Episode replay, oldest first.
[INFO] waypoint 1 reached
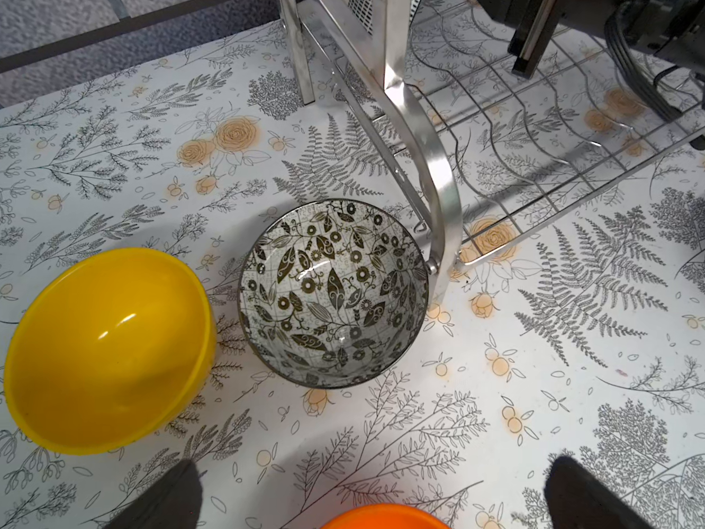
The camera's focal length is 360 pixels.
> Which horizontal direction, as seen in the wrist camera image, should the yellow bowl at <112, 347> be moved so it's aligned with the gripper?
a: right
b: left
a
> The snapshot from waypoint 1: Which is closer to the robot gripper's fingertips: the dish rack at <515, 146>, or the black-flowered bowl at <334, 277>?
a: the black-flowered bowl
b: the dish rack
a
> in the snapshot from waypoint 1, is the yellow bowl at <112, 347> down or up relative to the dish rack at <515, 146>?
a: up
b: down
b
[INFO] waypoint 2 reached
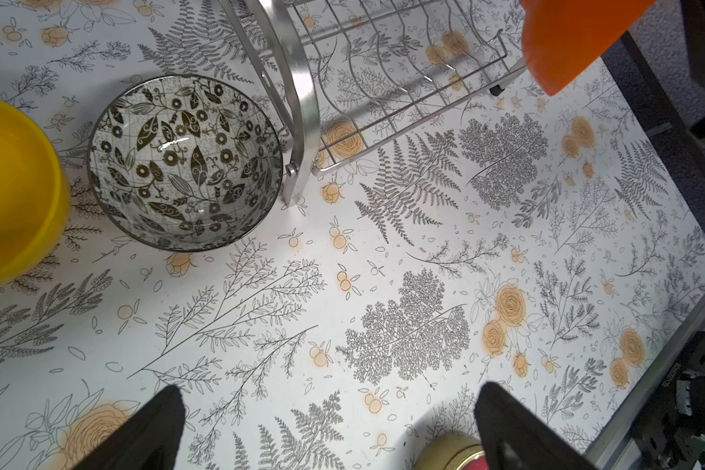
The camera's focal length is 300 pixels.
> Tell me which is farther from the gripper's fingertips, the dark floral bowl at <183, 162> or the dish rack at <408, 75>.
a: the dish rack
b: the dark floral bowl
a
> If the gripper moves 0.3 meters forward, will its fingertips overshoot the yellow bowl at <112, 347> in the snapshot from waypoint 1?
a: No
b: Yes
b
